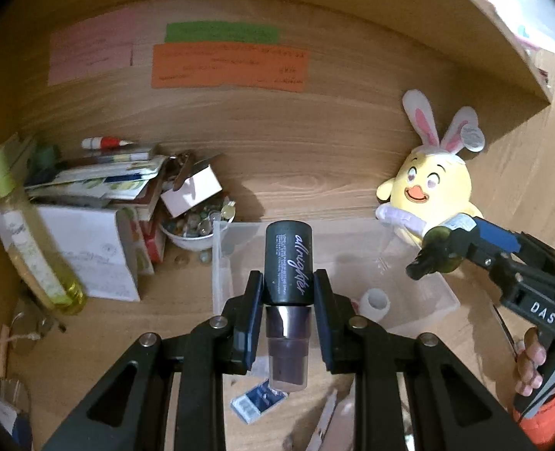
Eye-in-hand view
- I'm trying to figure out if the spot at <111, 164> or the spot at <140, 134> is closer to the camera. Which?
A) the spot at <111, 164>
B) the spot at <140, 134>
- A) the spot at <111, 164>
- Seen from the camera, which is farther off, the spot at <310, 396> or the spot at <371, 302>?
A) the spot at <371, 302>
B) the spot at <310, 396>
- A) the spot at <371, 302>
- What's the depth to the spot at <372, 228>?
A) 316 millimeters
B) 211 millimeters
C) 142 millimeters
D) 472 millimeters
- A) 316 millimeters
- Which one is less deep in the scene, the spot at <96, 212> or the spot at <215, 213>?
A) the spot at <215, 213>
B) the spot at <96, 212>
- B) the spot at <96, 212>
